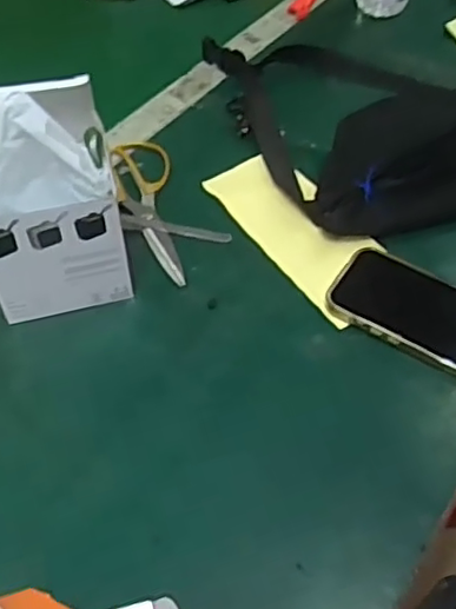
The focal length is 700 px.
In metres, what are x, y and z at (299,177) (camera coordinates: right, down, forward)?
(0.066, -0.116, 0.627)

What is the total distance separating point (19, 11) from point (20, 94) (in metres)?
0.483

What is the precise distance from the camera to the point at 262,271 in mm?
567

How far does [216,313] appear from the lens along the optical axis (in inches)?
21.16

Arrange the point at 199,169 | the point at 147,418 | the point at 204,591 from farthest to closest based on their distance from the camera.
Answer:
the point at 199,169
the point at 147,418
the point at 204,591

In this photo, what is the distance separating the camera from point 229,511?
1.458 feet

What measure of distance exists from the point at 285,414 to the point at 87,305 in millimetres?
174

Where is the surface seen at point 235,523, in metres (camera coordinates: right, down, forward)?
(0.005, 0.135, 0.441)

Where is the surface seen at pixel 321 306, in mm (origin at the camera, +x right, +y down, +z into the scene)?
(72, 1, 542)

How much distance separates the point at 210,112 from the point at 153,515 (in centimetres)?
41.2

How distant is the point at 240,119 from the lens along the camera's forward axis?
0.682 metres

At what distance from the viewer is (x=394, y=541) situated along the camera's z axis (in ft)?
1.417

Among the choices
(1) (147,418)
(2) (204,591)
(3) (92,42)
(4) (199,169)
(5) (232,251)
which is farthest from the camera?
(3) (92,42)

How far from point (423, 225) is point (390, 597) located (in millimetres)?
303

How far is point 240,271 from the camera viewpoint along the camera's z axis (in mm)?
564

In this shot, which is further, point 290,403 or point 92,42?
point 92,42

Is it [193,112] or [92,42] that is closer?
[193,112]

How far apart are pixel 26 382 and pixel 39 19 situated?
1.736 ft

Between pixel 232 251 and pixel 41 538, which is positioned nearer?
pixel 41 538

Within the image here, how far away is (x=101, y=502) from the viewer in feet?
1.486

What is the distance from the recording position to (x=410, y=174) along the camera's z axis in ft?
1.935

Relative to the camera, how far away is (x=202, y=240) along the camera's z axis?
58.3 cm

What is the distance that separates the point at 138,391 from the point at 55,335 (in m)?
0.082
